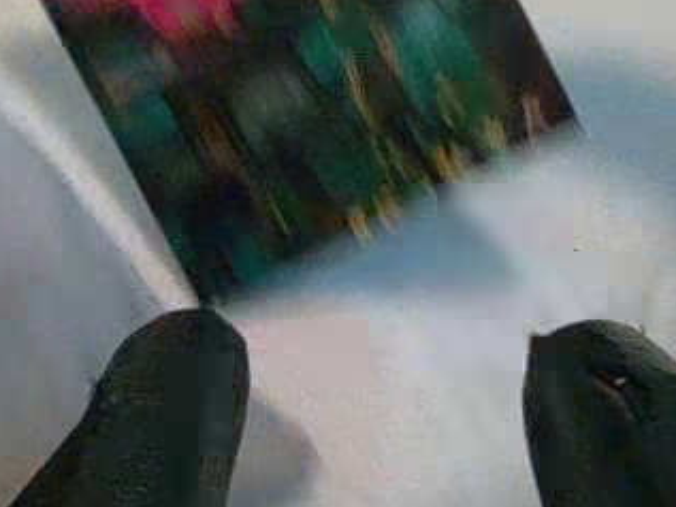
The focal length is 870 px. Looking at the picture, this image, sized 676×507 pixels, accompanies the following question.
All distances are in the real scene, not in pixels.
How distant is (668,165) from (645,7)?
100 mm

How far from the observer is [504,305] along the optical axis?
0.324 meters

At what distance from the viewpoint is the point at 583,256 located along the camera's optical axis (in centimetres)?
34.5

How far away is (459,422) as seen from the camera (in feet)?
0.969

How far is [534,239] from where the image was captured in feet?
1.125

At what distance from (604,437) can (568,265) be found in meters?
0.270

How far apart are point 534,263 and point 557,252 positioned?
0.012 m

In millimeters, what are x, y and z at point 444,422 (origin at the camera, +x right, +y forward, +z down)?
(36, 294, 58)

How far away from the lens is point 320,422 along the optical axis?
28.5cm

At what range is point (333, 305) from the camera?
30.7 cm

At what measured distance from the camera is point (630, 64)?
1.349 feet

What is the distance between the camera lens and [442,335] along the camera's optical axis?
1.019 feet

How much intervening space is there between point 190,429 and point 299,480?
0.207m

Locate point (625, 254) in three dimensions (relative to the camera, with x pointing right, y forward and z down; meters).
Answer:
(0.115, 0.352, 0.001)

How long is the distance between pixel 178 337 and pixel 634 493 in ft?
0.151

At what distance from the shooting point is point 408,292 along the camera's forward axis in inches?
12.47

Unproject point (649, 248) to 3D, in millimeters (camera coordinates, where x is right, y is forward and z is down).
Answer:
(127, 358, -2)
